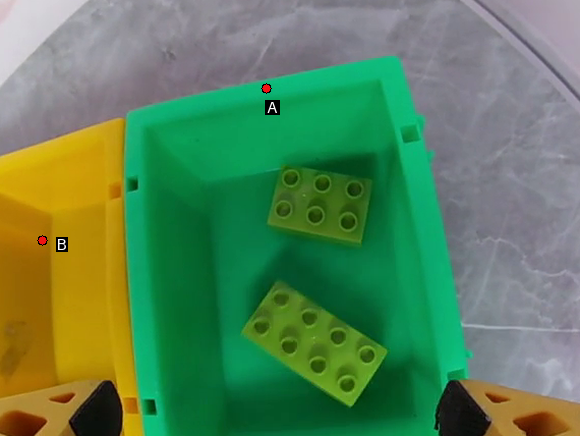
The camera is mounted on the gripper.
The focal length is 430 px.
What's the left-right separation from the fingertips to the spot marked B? Left 6 in
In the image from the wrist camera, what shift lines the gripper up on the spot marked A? Left 0 in and up 2 in
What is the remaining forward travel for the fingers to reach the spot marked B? Roughly 6 in
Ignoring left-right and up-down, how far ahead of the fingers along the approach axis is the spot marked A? Roughly 4 in
